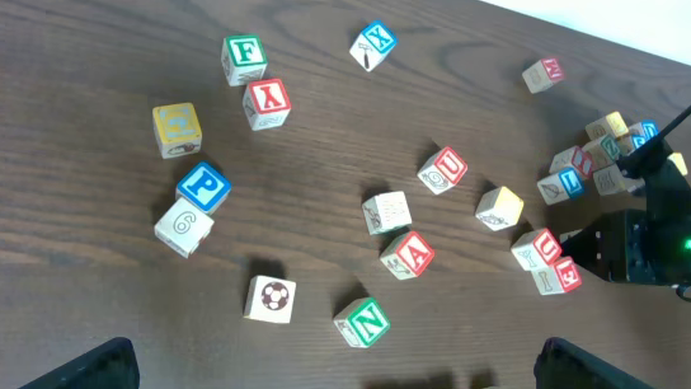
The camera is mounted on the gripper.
State the lateral offset of the pale block at pixel <501, 205> with respect to the gripper tips. Answer in inches. Roughly is fine. Answer: right: 7 in
Compute the distance between the fingertips and the yellow block at pixel <175, 122>. Answer in inches. Roughly is fine. Answer: 11 in
please estimate depth for the pale block at pixel <501, 205>
Answer in inches. Roughly is fine. Answer: 16 in
